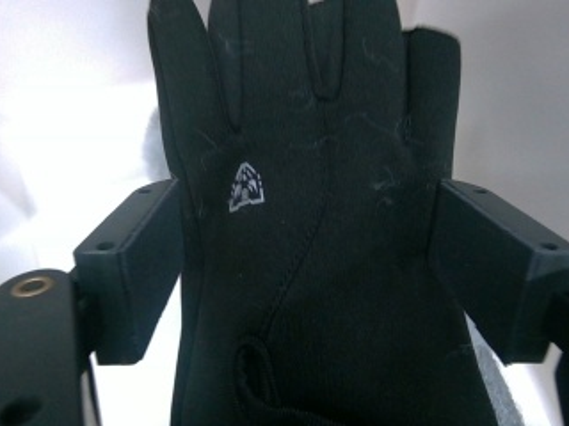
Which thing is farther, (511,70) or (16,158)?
(511,70)

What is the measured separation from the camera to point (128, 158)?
207mm

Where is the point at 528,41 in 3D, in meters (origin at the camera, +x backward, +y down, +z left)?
(-0.241, -0.108, -0.153)

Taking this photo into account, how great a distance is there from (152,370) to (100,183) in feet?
0.324

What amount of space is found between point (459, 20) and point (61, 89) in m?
0.243

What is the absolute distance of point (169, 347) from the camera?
184 millimetres

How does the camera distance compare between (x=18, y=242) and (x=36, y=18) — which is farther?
(x=36, y=18)

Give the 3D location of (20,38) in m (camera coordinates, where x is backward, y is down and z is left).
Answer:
(-0.221, -0.101, 0.153)

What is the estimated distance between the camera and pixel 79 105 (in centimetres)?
21.3

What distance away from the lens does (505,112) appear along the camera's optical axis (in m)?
0.227

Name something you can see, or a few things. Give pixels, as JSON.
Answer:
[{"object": "small white logo", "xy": [246, 189]}, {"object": "glove", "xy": [315, 222]}]

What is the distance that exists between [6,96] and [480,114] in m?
0.270

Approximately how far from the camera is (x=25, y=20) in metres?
0.224

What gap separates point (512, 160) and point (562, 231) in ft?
0.152

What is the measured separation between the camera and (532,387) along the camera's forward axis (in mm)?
190

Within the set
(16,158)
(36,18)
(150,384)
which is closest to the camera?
(150,384)

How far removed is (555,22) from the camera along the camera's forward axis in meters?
0.246

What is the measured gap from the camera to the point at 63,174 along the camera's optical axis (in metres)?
0.203
